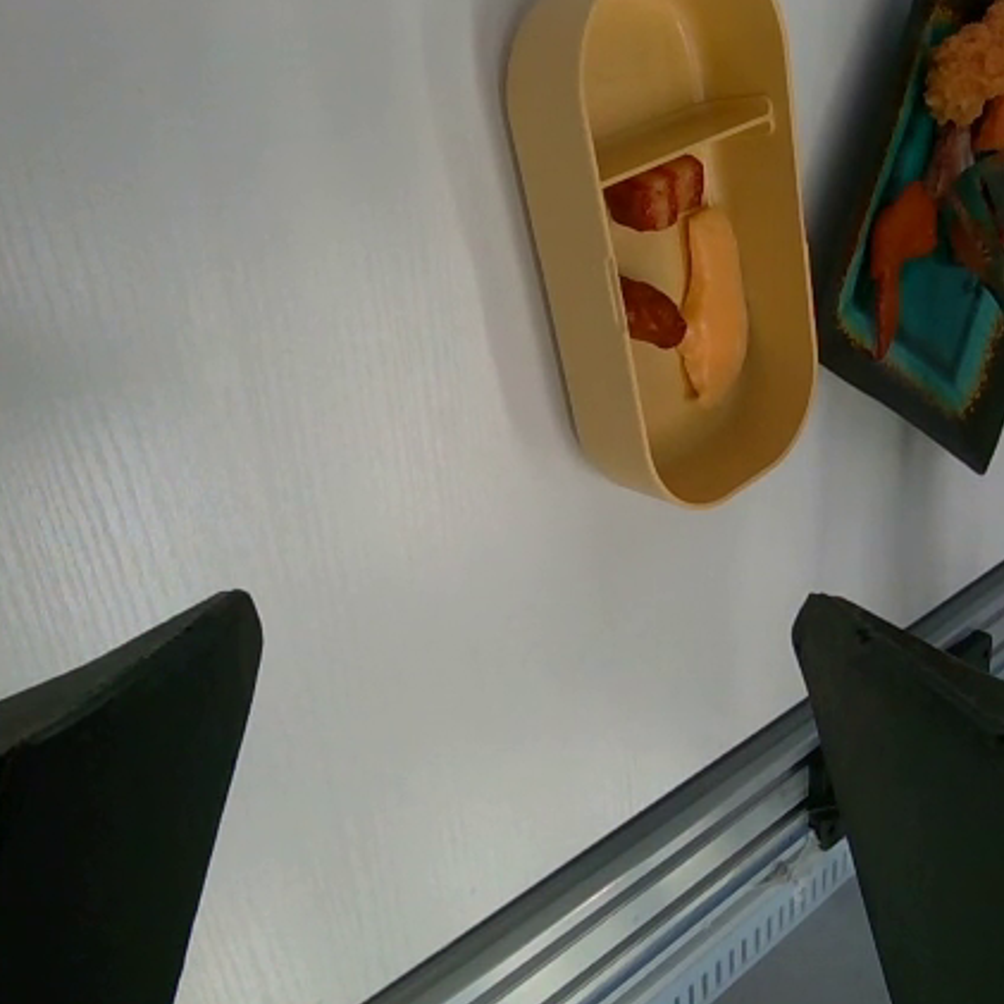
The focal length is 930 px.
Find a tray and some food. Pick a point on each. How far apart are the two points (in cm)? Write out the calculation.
Tray: at (645, 63), depth ≈ 33.4 cm
Food: at (661, 194), depth ≈ 32.6 cm
Difference in the image plane ≈ 5.0 cm
Depth difference = 33.4 − 32.6 = 0.8 cm
Distance = √(difference in the image plane² + depth difference²) = √(5.0² + 0.8²) = 5.1 cm
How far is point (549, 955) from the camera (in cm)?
41.7
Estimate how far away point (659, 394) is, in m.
0.379
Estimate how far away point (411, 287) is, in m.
0.298
